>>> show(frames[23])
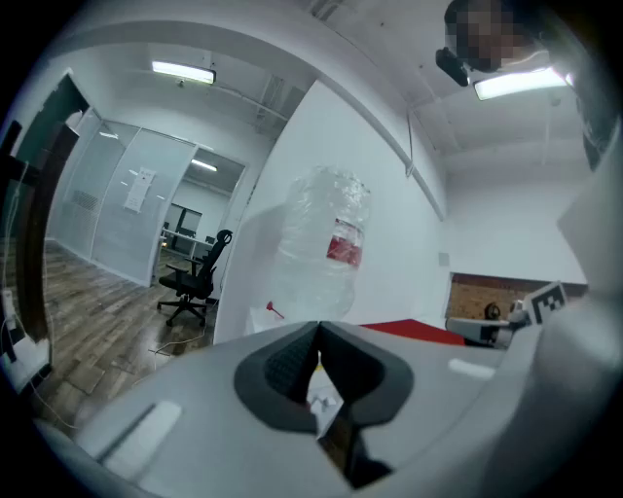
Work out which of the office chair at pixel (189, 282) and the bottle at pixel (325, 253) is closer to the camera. the bottle
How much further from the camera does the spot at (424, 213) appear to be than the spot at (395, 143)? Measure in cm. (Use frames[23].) 39.6 cm
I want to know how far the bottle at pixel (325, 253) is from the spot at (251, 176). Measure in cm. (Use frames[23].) 247.5 cm
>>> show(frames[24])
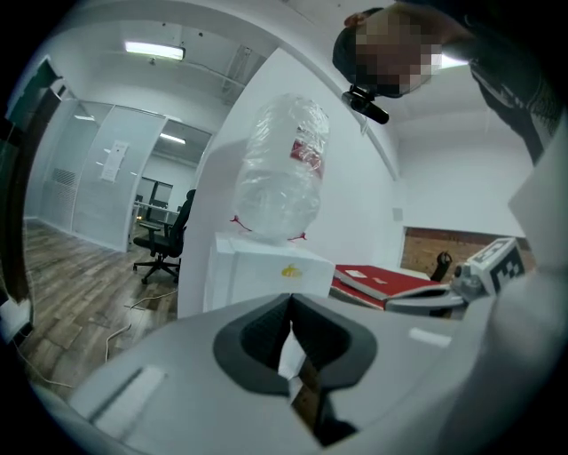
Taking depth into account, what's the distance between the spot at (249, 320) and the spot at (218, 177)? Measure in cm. 49.0 cm
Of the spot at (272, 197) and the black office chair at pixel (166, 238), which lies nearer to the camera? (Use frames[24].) the spot at (272, 197)
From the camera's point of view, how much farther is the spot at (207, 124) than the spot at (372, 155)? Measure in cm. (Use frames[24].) 64.8 cm
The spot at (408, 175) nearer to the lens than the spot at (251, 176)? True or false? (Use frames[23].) true
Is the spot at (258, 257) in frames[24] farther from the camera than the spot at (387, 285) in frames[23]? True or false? false
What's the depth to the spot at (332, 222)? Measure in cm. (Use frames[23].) 34.3 cm
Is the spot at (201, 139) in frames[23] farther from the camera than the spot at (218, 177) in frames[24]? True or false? true
